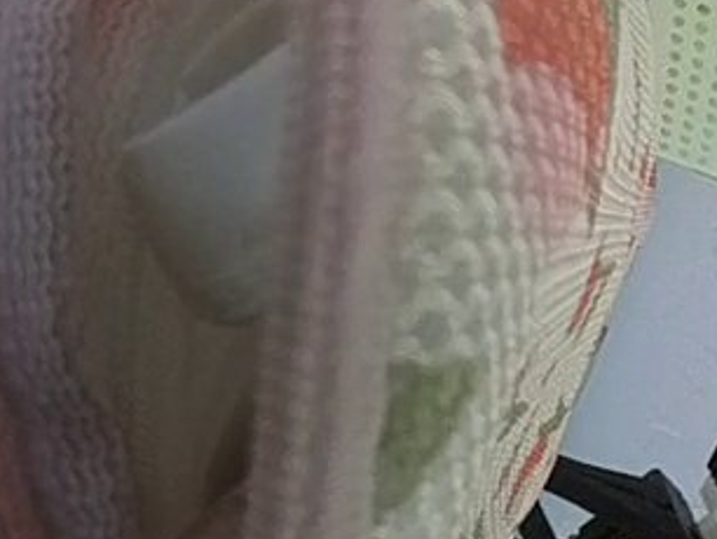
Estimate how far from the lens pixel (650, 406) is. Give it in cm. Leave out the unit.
70.5
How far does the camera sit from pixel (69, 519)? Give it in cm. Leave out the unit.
7.6
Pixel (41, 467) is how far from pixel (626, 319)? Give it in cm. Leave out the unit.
69.6
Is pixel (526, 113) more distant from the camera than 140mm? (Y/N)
N
